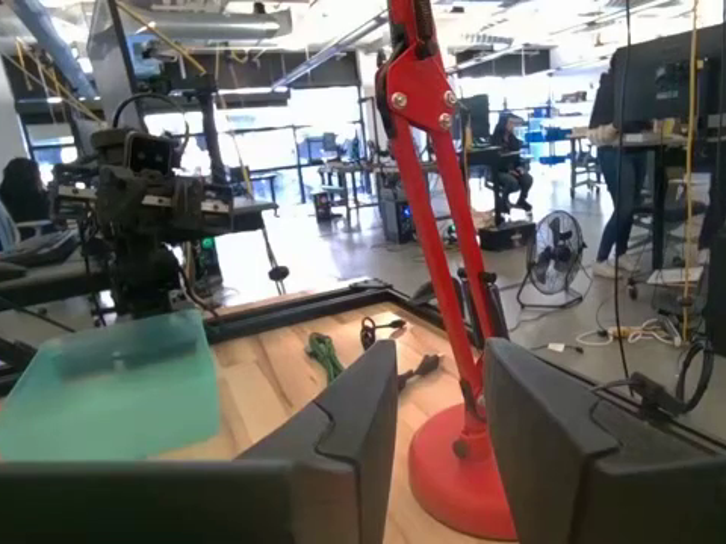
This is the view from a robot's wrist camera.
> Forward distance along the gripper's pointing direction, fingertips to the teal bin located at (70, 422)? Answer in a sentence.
The gripper's remaining advance to be level with the teal bin located at (70, 422) is 251 millimeters.
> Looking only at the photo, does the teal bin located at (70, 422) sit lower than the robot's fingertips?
Yes.
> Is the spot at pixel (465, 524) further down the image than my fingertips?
Yes.
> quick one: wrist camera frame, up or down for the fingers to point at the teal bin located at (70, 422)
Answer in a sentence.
To point straight at the teal bin located at (70, 422), the robot's hand shifts in its camera picture down.
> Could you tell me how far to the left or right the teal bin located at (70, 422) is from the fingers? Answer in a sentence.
Laterally, the teal bin located at (70, 422) lies away from the gripper tips by 291 millimeters left.
